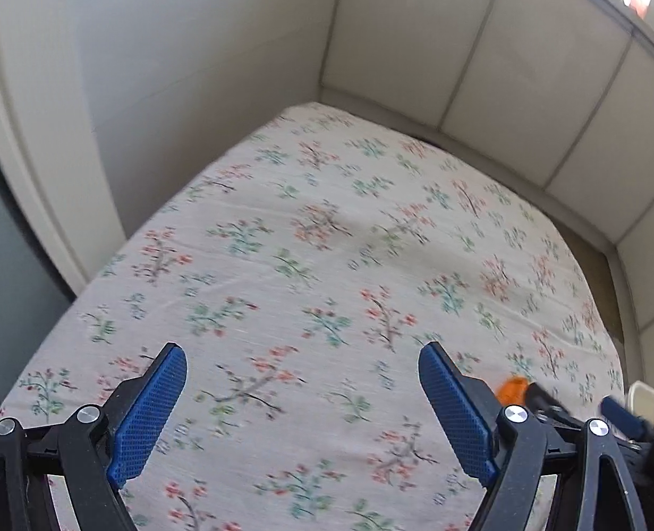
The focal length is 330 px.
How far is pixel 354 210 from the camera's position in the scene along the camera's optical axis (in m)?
0.326

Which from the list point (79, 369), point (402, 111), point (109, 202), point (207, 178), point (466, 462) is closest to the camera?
point (466, 462)

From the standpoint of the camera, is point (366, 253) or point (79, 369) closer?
point (79, 369)

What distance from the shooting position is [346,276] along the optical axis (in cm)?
28.9

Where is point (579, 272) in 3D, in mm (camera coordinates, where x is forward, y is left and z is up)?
(381, -377, -11)

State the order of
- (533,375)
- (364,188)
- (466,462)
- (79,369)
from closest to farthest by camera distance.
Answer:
(466,462) → (79,369) → (533,375) → (364,188)

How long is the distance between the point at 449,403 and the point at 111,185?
44.3 cm

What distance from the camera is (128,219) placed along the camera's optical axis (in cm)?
42.1

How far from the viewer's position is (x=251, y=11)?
43.4 cm

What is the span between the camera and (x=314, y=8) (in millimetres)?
626

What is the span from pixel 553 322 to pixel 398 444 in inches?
9.62

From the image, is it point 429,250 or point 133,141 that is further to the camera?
point 133,141

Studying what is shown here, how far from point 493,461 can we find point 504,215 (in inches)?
16.06

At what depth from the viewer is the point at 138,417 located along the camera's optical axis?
68 millimetres

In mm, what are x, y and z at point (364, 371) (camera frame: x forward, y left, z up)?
(241, -29, -81)

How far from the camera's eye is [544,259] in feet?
1.224

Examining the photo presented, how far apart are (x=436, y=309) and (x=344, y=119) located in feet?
1.015

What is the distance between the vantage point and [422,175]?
0.388 m

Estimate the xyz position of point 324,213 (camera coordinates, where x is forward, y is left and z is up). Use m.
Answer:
(0.317, 0.002, 0.050)

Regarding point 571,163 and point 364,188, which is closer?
point 364,188

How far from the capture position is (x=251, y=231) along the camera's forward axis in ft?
0.965

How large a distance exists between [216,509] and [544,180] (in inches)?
44.29

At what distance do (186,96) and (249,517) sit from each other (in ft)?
1.704
